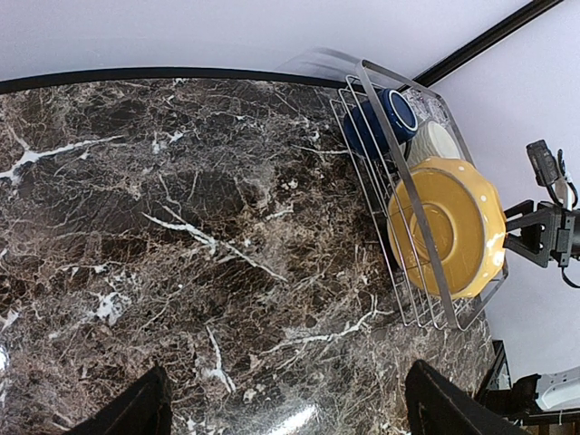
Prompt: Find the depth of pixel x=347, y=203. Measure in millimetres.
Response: 447 millimetres

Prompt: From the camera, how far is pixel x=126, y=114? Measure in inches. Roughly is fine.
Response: 12 inches

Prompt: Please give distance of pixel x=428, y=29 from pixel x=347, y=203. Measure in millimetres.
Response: 391 millimetres

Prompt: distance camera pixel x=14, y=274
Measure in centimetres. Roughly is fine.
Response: 19 centimetres

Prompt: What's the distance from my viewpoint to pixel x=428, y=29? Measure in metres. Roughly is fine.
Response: 0.48 metres

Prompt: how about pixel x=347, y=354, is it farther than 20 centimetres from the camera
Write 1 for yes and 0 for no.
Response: 1

